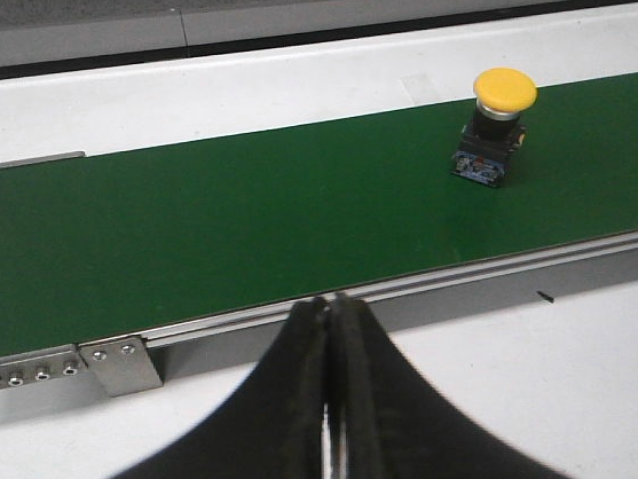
deeper object, the spot at column 36, row 317 vs the spot at column 39, row 198:
The spot at column 39, row 198.
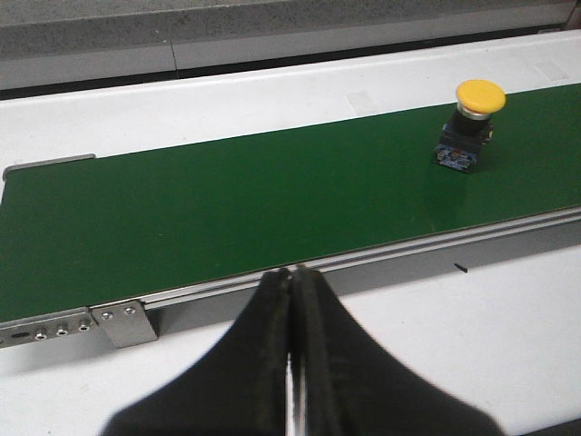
deeper object, the spot at column 349, row 411 vs the spot at column 228, row 81:
The spot at column 228, row 81.
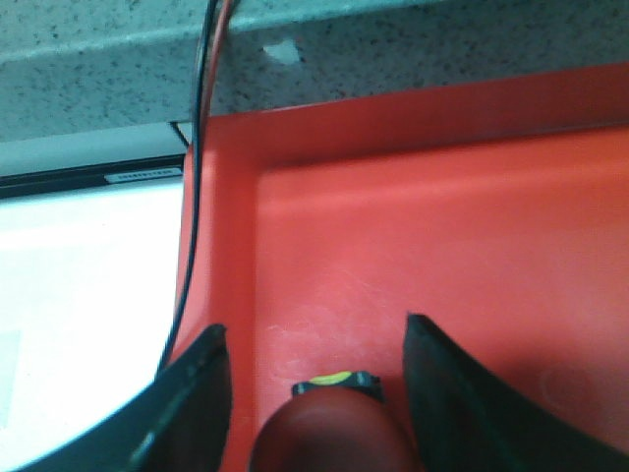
deeper object, the spot at column 345, row 131 vs the spot at column 383, row 413:
The spot at column 345, row 131.
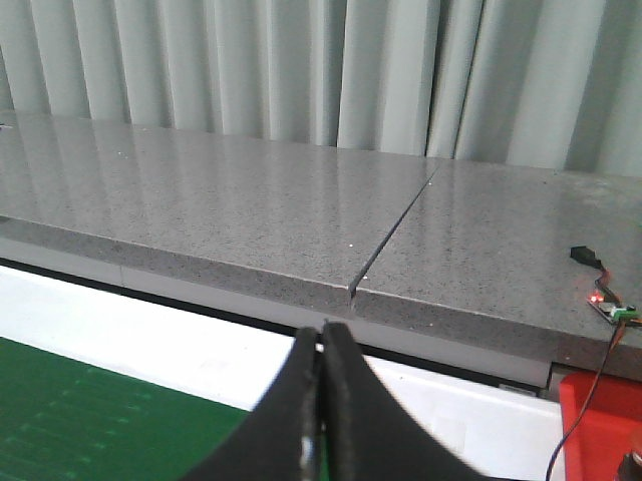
deeper object, the spot at column 514, row 389 vs the spot at column 559, row 81:
The spot at column 559, row 81.
